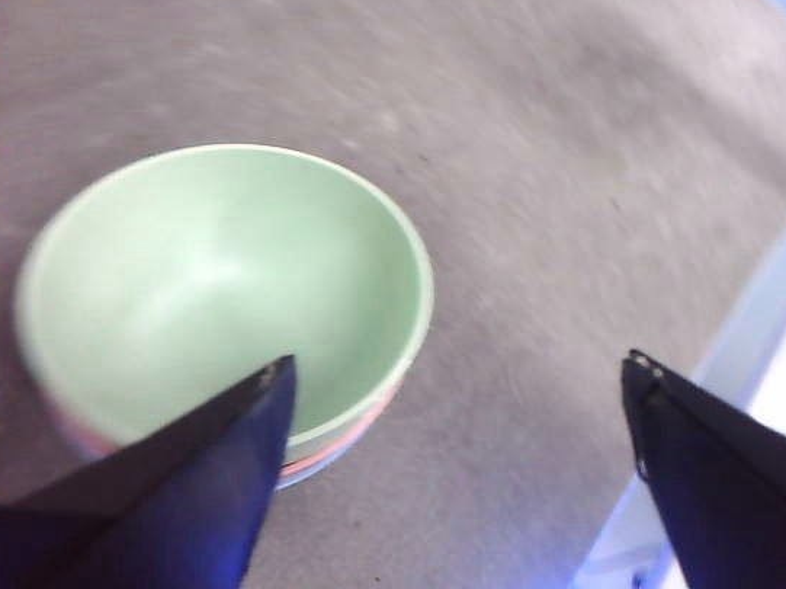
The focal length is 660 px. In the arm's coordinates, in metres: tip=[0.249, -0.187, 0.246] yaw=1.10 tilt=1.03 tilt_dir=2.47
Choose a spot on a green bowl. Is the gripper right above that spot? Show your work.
Green bowl: pixel (220, 275)
Spot straight below the gripper: (308, 581)
Offset right in the image ≈ -0.067 m
Offset up in the image ≈ 0.132 m
Image right, in the arm's axes = (cos(yaw), sin(yaw)) = (cos(1.10), sin(1.10)) = (0.454, 0.891)
Image up, in the arm's axes = (-sin(yaw), cos(yaw)) = (-0.891, 0.454)
Move = offset right × image right + offset up × image up = -0.067 × (0.454, 0.891) + 0.132 × (-0.891, 0.454) = (-0.148, 0.000) m
New position = tip + move = (0.249, -0.187) + (-0.148, 0.000) = (0.101, -0.187) m
Distance to move = √((-0.148)² + 0.000²) = 0.148 m
Lined up (within 0.02 m)? 0.148 ≥ 0.02, so no
